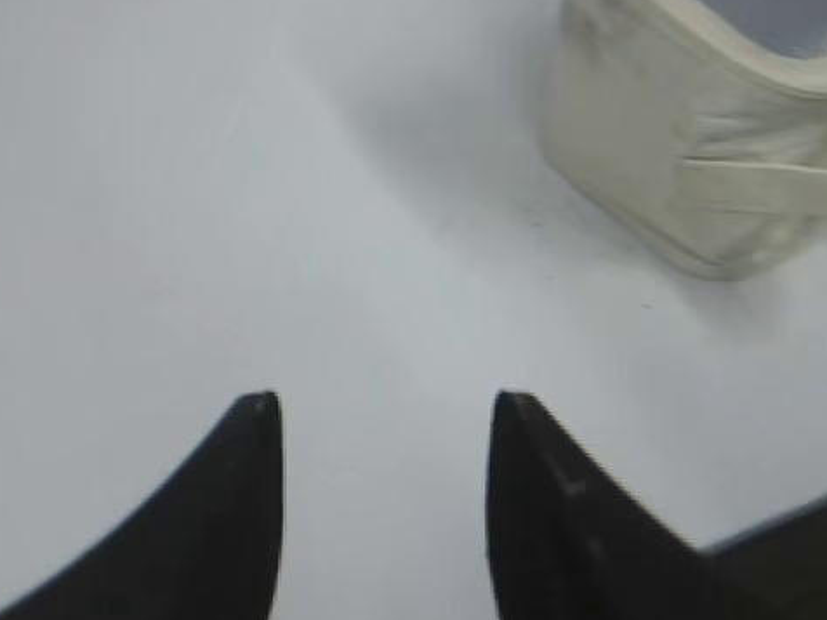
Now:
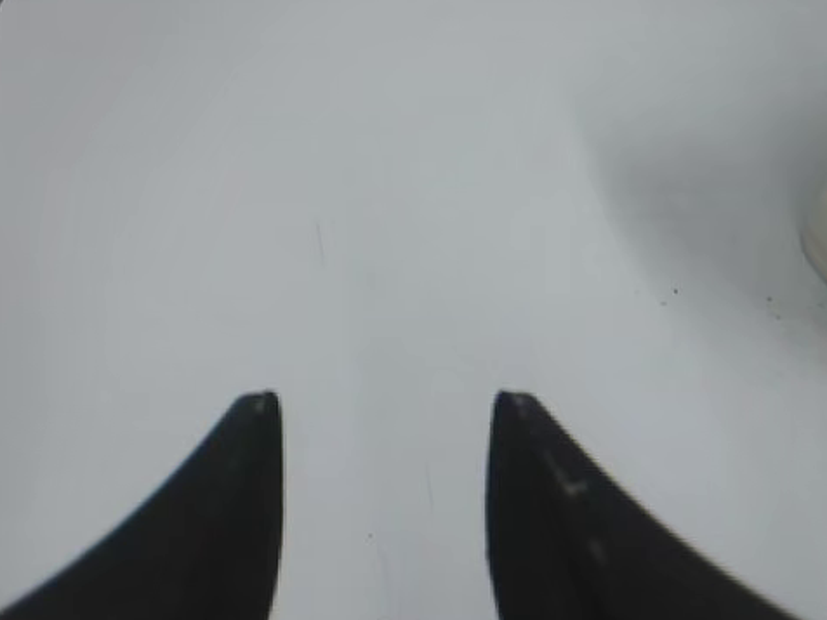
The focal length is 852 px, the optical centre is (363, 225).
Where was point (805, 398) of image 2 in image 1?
[576, 294]
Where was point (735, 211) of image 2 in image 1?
[479, 135]
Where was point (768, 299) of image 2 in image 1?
[525, 211]
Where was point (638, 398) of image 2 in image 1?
[433, 339]
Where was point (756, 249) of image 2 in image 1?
[505, 167]
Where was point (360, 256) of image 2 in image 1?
[129, 275]
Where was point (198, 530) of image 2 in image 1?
on the gripper
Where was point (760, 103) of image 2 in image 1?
[478, 28]
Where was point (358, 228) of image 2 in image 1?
[121, 247]
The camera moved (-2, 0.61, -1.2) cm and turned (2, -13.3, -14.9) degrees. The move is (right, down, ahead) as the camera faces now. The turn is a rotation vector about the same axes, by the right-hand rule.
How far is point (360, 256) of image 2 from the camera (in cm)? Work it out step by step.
In image 1: (129, 275)
Lens distortion: small
Corrected for the turn = (129, 275) rotated by (-2, 13.3, 14.9) degrees = (322, 268)
Shift in x = 322 - 360 = -38 px
Pixels from centre = 322 - 363 = -41 px
Depth = (focal length × move right - pixels from centre × move ahead) / shift = (852 × (-2) - (-41) × (-1.2)) / (-38) = (-1704 - 49.2) / (-38) = -1753.2 / (-38) = 46.1 cm
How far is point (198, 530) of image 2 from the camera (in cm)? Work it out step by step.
In image 1: it moves with the camera, so can't triangulate
Depth by eye ≈ 8.2 cm
